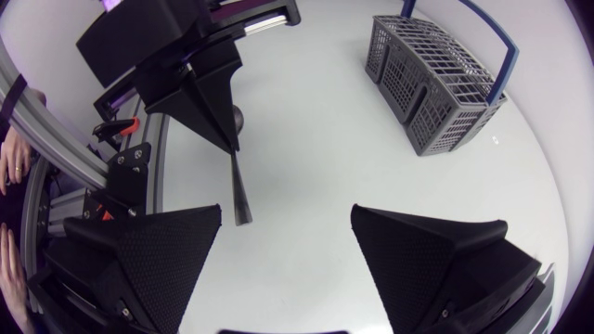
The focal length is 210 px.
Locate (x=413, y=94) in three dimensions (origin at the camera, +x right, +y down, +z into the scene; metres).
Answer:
(0.175, -0.087, 0.249)

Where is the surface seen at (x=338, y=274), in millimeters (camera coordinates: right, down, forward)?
(56, 133, 207)

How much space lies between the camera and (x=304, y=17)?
20.53 inches

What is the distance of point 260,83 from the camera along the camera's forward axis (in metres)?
0.369

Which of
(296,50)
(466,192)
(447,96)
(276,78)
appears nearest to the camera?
(447,96)

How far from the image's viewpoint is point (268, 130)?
1.029 ft

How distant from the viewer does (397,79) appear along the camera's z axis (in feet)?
0.911

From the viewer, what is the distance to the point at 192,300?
7.74 inches

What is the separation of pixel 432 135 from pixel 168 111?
0.291 m

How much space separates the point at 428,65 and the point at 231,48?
0.748ft

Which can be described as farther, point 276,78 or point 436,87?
point 276,78

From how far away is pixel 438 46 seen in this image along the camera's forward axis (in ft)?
0.743

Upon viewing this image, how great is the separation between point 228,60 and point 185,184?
0.726 feet

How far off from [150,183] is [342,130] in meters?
0.289

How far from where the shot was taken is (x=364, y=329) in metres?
0.167

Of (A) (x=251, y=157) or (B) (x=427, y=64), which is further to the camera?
(A) (x=251, y=157)

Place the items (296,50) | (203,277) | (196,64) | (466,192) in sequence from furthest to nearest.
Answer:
(296,50) > (466,192) > (203,277) > (196,64)

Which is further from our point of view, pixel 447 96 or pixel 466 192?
pixel 466 192

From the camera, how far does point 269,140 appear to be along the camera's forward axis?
0.997 ft

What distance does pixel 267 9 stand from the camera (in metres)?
0.110

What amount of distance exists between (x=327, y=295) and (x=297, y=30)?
0.557 metres

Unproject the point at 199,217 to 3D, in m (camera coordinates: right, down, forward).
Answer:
(-0.037, 0.025, 0.079)

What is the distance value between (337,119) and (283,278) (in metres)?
0.236
